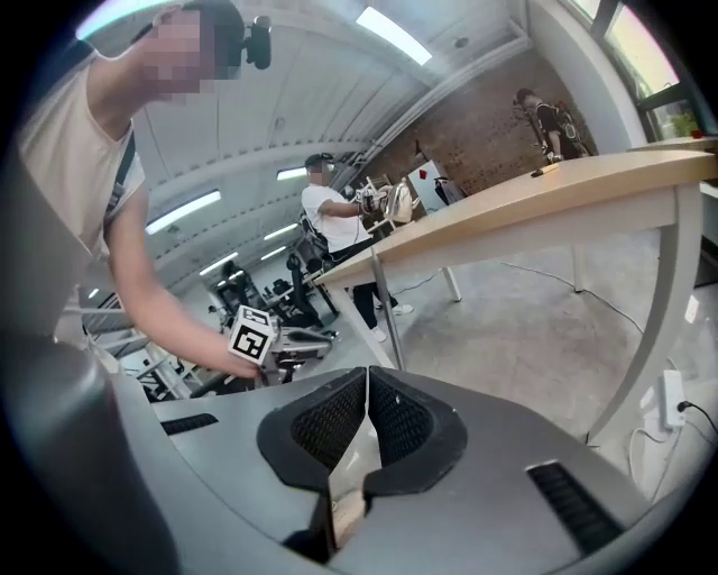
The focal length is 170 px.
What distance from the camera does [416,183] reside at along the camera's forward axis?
7.878 ft

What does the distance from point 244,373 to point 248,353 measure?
0.054 meters

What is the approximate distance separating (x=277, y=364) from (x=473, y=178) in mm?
3270

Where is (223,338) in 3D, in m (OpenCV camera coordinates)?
(-0.247, 0.098, 0.243)

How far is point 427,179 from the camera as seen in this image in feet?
7.316

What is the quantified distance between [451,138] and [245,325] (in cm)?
335.9

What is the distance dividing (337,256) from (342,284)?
723mm

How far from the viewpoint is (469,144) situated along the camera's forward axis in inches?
74.45

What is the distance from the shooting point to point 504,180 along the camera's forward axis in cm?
186.3

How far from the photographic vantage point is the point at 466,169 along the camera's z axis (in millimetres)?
2156

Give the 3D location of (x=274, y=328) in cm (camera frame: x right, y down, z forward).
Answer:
(-15.2, 7.8, 26.7)

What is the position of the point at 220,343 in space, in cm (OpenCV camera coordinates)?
(-24.6, 10.3, 23.3)

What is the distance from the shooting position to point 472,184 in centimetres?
223.1

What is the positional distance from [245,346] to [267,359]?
4.4 cm

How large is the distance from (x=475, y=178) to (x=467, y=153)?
0.413 metres

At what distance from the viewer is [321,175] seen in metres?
1.098

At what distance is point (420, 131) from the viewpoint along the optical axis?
7.315ft

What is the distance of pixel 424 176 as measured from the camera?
88.47 inches
